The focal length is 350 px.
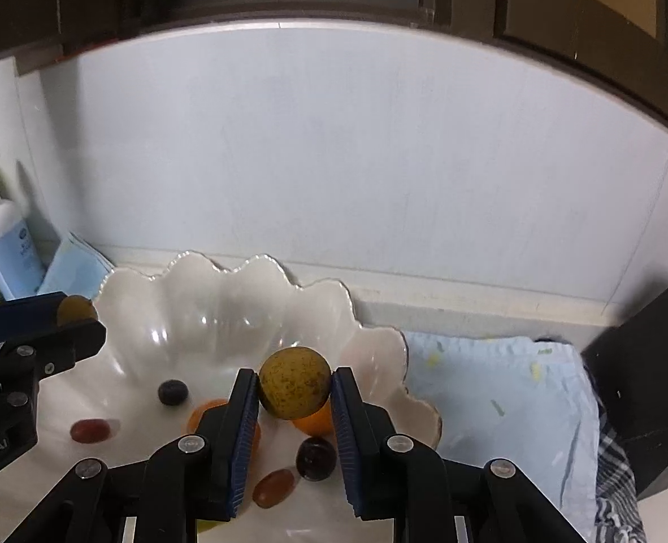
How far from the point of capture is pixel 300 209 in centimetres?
25.9

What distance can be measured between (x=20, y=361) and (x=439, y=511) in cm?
13.1

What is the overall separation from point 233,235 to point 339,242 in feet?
0.284

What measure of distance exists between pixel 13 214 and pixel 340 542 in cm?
37.6

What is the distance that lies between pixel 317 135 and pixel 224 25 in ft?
0.335

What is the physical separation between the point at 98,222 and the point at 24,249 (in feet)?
0.293

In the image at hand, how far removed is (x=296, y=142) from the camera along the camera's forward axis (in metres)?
0.226

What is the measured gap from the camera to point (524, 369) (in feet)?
0.847

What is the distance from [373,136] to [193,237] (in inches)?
6.65

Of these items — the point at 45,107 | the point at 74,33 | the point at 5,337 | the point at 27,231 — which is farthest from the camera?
the point at 27,231

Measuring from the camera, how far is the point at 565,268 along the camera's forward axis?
0.269 m

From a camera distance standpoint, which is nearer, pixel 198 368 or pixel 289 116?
pixel 289 116

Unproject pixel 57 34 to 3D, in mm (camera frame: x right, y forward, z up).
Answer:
(-195, 149, 181)

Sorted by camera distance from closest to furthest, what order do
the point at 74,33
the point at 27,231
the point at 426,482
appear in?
the point at 426,482, the point at 74,33, the point at 27,231

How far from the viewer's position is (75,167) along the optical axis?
23.8cm

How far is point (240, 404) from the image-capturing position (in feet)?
0.304

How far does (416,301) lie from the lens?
0.947 feet

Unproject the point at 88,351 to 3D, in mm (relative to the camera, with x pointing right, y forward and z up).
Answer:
(-109, 125, -35)

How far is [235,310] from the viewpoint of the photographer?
268 mm

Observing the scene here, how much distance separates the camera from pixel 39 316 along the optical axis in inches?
4.70

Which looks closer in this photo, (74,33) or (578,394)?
(74,33)

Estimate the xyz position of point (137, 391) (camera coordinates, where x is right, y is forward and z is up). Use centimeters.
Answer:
(-14.8, 22.4, -9.2)

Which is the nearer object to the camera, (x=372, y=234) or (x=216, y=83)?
(x=216, y=83)
